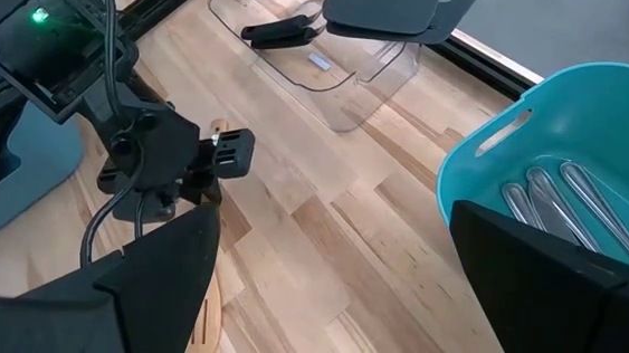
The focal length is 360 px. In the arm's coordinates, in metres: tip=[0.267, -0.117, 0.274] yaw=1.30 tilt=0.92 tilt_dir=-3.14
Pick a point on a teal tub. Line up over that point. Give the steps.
Teal tub: pixel (589, 125)
Going straight down, the gripper lands at: (417, 310)
Error right in the picture: about 0.173 m
Error up in the picture: about 0.142 m
Picture right, in the arm's axes = (cos(yaw), sin(yaw)) = (cos(1.30), sin(1.30)) = (0.267, 0.964)
Picture up, in the arm's axes = (-sin(yaw), cos(yaw)) = (-0.964, 0.267)
Move = error right * picture right + error up * picture up = 0.173 * (0.267, 0.964) + 0.142 * (-0.964, 0.267) = (-0.091, 0.205) m
New position = tip + move = (0.267, -0.117) + (-0.091, 0.205) = (0.176, 0.088) m
Distance to move = sqrt((-0.091)^2 + 0.205^2) = 0.224 m
Lined up before moving (within 0.02 m)? 0.224 >= 0.02, so no
